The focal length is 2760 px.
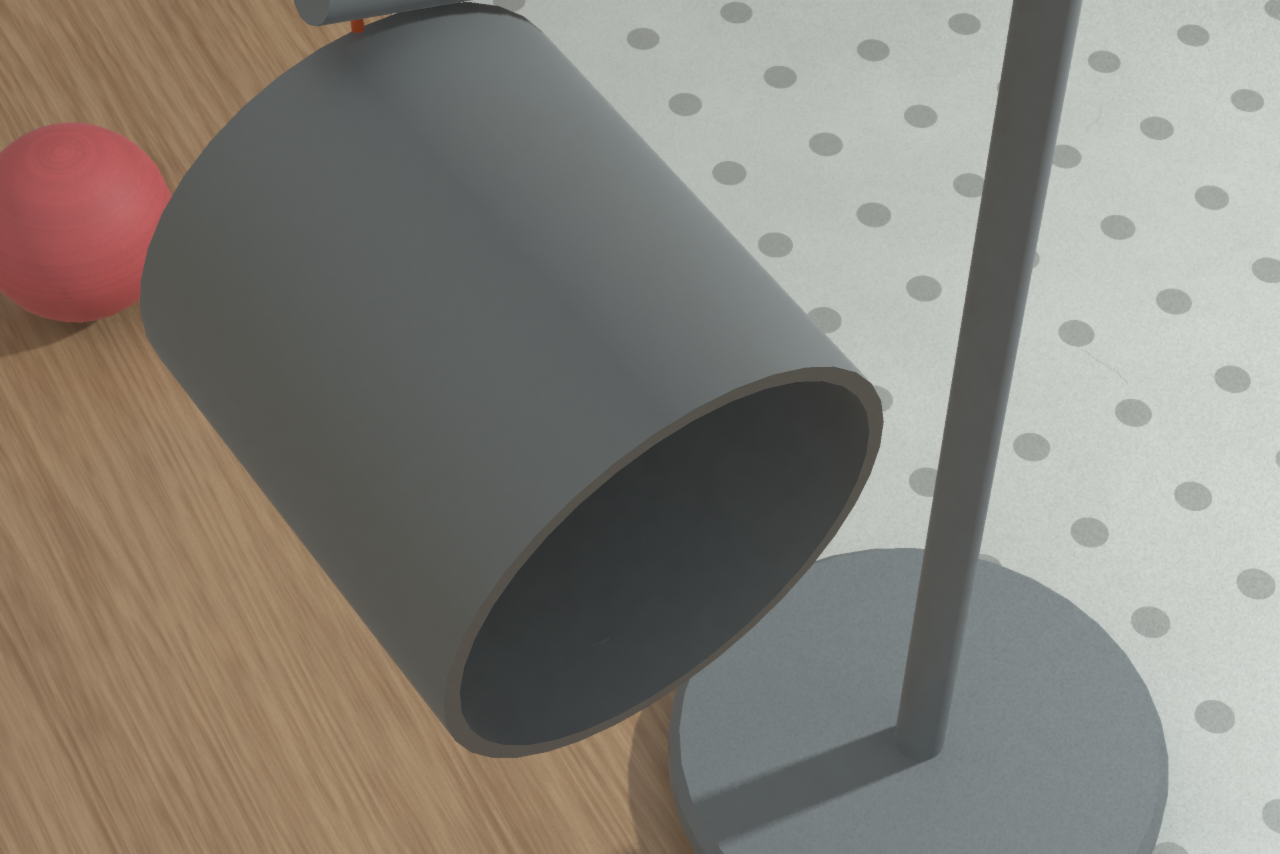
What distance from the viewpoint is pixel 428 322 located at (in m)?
0.42

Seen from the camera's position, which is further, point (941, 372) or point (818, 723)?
point (941, 372)

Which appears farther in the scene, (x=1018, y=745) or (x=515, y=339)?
(x=1018, y=745)

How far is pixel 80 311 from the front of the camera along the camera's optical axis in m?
0.87

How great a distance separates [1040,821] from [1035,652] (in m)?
0.06

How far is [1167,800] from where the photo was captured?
0.79m

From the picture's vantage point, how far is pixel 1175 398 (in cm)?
88.2

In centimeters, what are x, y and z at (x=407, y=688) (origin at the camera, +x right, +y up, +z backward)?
(-6.8, -7.6, -80.4)

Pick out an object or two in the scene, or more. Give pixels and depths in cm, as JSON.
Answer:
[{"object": "mug", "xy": [498, 369], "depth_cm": 41.0}]

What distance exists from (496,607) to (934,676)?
28.8cm

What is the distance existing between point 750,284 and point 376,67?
0.227 ft

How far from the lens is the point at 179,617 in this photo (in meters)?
0.82

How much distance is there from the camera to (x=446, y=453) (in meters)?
0.41

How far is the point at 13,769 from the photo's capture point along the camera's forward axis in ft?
2.57

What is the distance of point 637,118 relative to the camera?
0.96 meters

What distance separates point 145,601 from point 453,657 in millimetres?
427

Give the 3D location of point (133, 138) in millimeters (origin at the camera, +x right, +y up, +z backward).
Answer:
(-174, 99, -949)

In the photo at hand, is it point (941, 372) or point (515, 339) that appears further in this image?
point (941, 372)
